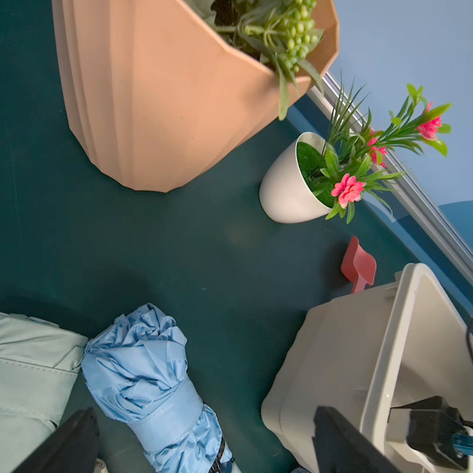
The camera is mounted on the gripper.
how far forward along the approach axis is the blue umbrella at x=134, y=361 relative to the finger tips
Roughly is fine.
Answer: 74 mm
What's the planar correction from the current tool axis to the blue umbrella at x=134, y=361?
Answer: Left 50 mm, then down 58 mm
